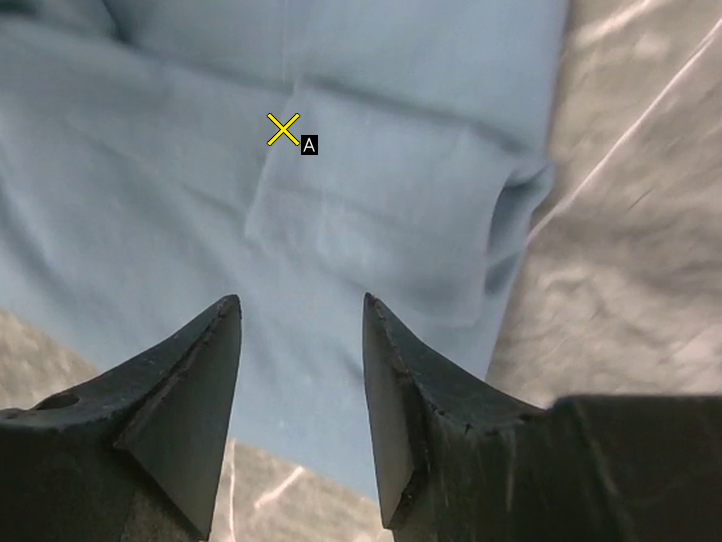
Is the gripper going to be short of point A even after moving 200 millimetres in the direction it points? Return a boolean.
False
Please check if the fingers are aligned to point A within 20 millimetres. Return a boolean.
True
